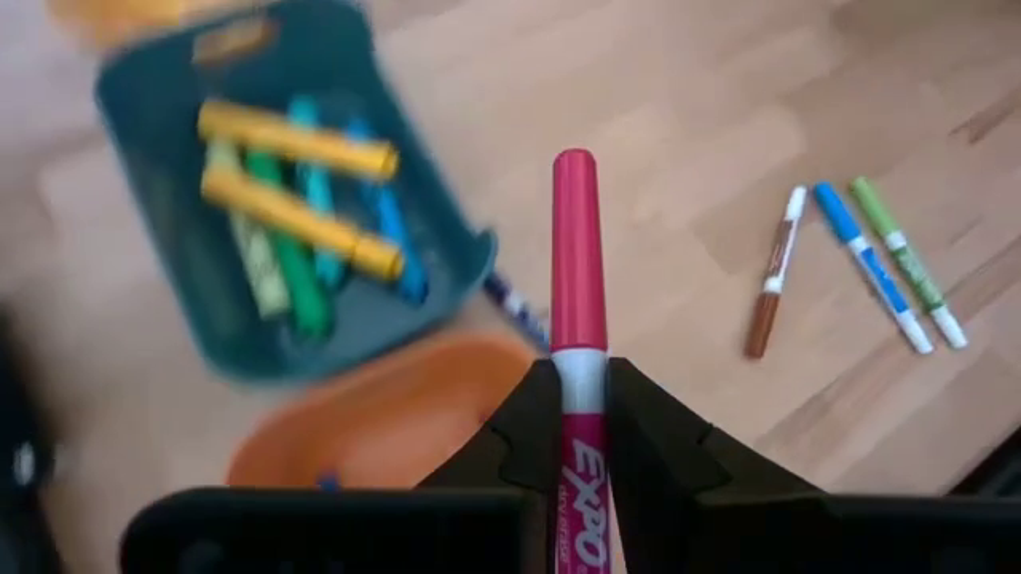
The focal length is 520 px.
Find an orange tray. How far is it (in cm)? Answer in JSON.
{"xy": [374, 429], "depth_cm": 29.6}
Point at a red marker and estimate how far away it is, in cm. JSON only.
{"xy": [579, 305], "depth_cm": 10.3}
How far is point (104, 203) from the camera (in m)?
0.317
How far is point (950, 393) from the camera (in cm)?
35.4
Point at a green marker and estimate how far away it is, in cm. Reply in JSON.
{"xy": [881, 220], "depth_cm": 37.4}
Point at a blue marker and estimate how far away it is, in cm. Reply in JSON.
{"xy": [841, 222], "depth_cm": 37.0}
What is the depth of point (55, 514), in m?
0.269
